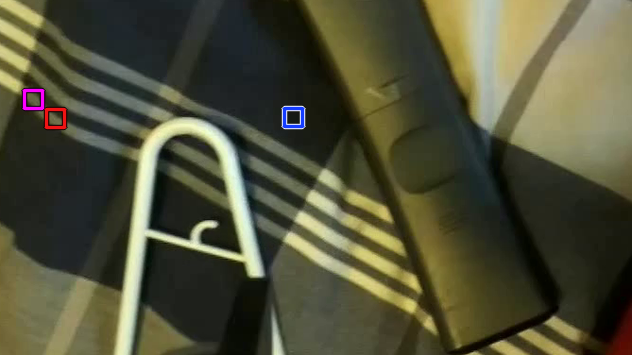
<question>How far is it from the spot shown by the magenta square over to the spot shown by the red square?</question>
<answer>1.7 cm</answer>
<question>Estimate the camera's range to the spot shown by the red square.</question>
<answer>31.9 cm</answer>
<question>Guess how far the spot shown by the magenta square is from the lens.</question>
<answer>32.6 cm</answer>
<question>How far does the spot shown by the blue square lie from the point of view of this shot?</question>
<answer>31.3 cm</answer>
